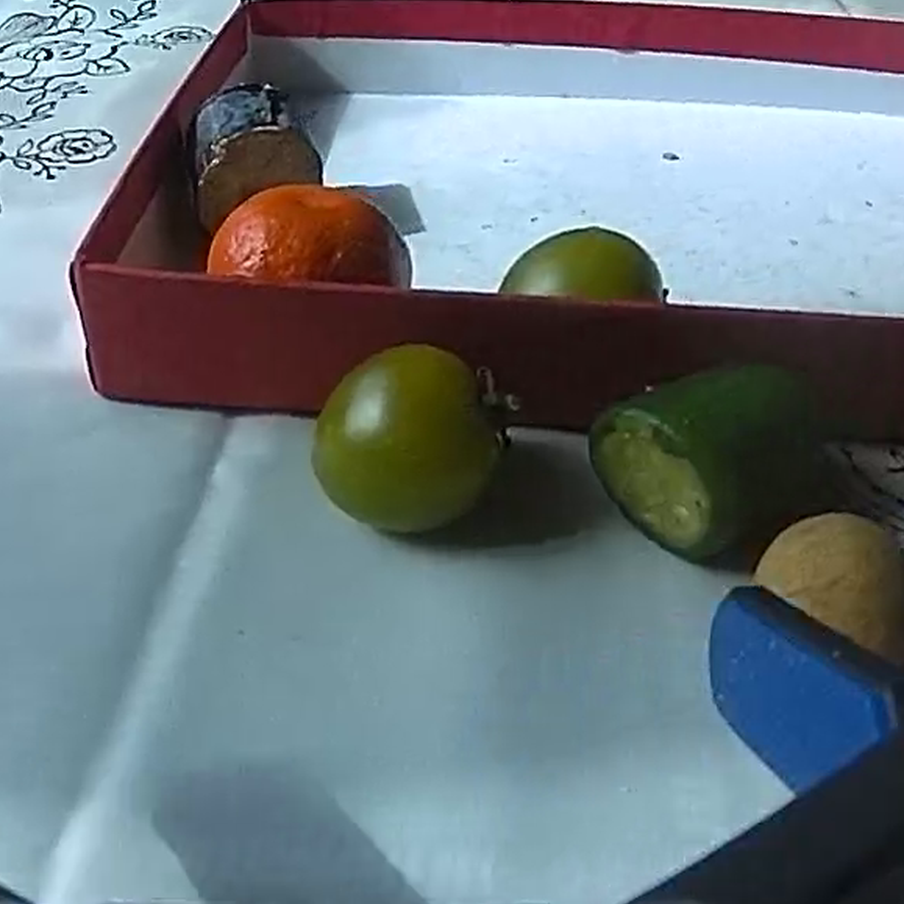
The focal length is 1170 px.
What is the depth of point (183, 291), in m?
0.23
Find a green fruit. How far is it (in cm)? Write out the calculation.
Pixel: (408, 441)
Endpoints: (341, 509), (476, 374)
Span in pixels = sqrt((476 - 341)**2 + (509 - 374)**2) = 191 px
Actual span ~ 3.4 cm
Depth = focal length * actual span / span in pixels = 1170 * 3.4 / 191 = 20.8 cm
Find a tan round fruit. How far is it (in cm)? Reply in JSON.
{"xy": [842, 567], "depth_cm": 16.6}
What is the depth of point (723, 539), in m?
0.20
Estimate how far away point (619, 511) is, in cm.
21.6
